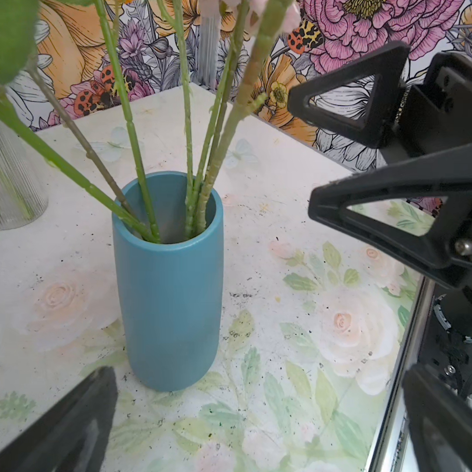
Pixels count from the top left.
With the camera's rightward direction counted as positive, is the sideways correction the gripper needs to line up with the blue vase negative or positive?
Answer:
Negative.
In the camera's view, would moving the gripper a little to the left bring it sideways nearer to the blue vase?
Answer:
Yes.
